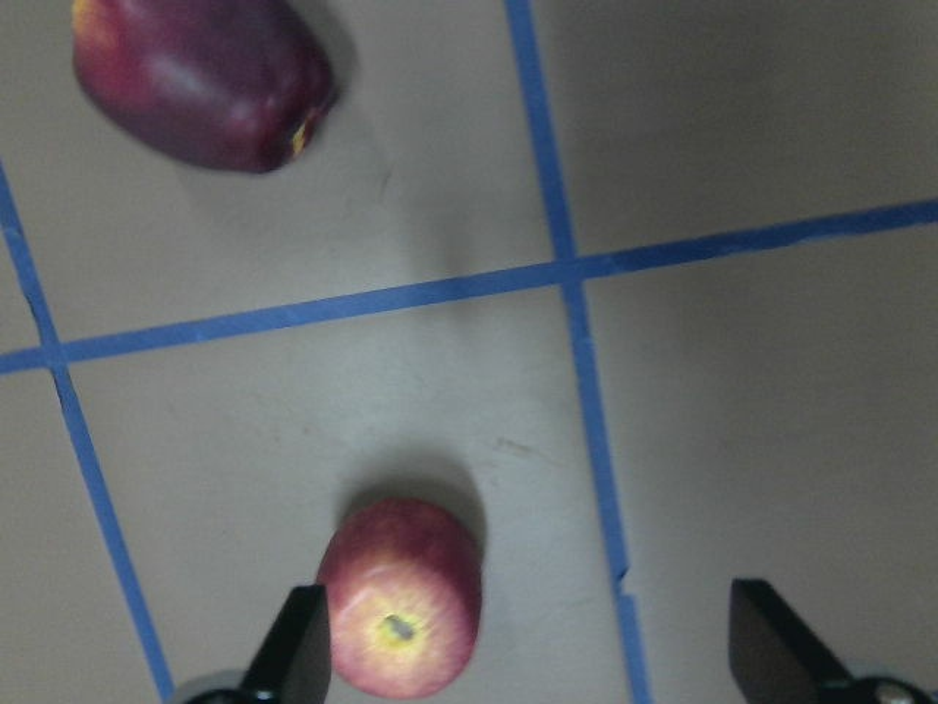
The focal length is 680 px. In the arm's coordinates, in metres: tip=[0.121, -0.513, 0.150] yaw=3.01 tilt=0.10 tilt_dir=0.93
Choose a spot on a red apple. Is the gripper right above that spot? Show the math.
Red apple: at (400, 615)
Where the gripper would land: (519, 415)
Error right in the picture ≈ -0.048 m
Error up in the picture ≈ -0.065 m
Picture right, in the arm's axes = (cos(yaw), sin(yaw)) = (cos(3.01), sin(3.01)) = (-0.991, 0.131)
Picture up, in the arm's axes = (-sin(yaw), cos(yaw)) = (-0.131, -0.991)
Move = error right × picture right + error up × picture up = -0.048 × (-0.991, 0.131) + (-0.065) × (-0.131, -0.991) = (0.056, 0.058) m
Target = tip + move = (0.121, -0.513) + (0.056, 0.058) = (0.177, -0.455) m
Distance to move = √(0.056² + 0.058²) = 0.081 m
Lined up (within 0.02 m)? 0.081 ≥ 0.02, so no
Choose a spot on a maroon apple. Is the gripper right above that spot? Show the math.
Maroon apple: at (205, 82)
Where the gripper would land: (519, 415)
Error right in the picture ≈ -0.103 m
Error up in the picture ≈ 0.134 m
Picture right, in the arm's axes = (cos(yaw), sin(yaw)) = (cos(3.01), sin(3.01)) = (-0.991, 0.131)
Picture up, in the arm's axes = (-sin(yaw), cos(yaw)) = (-0.131, -0.991)
Move = error right × picture right + error up × picture up = -0.103 × (-0.991, 0.131) + 0.134 × (-0.131, -0.991) = (0.085, -0.146) m
Target = tip + move = (0.121, -0.513) + (0.085, -0.146) = (0.206, -0.659) m
Distance to move = √(0.085² + (-0.146)²) = 0.169 m
Lined up (within 0.02 m)? 0.169 ≥ 0.02, so no
